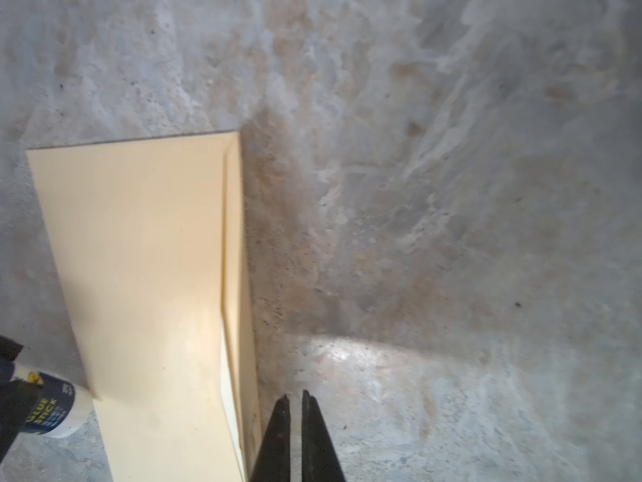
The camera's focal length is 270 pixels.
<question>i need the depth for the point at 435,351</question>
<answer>0.112 m</answer>
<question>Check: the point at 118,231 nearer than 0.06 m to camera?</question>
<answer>no</answer>
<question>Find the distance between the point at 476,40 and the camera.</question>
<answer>0.092 m</answer>
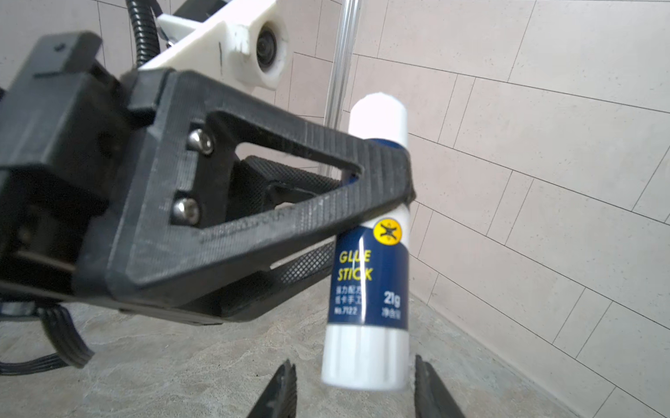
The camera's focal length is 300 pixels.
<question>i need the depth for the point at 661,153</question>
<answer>0.391 m</answer>
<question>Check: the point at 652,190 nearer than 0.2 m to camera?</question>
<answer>no</answer>
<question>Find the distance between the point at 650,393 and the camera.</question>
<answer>0.426 m</answer>
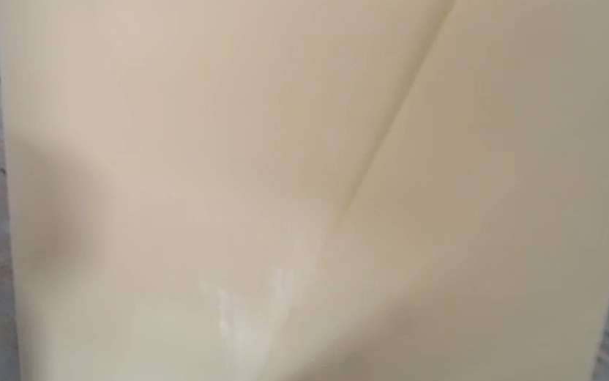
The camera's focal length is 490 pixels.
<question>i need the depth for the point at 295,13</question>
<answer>0.078 m</answer>
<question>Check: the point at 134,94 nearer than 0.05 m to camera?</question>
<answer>no</answer>
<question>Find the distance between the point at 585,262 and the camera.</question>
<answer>0.078 m</answer>
